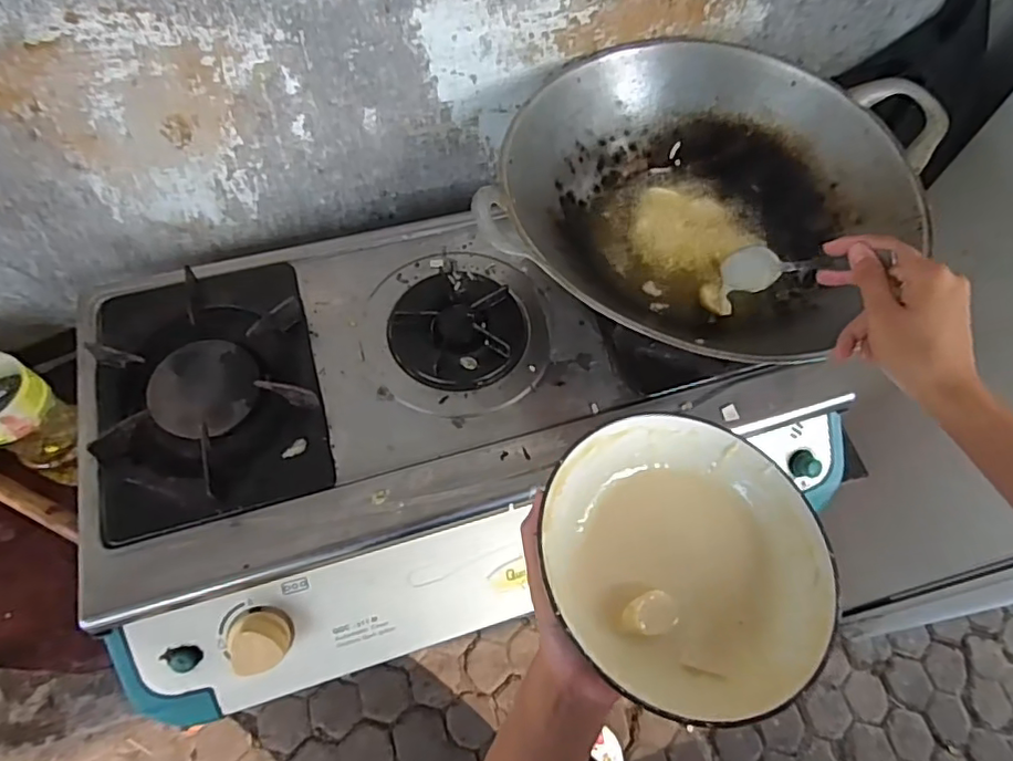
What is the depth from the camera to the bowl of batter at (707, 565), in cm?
37.1
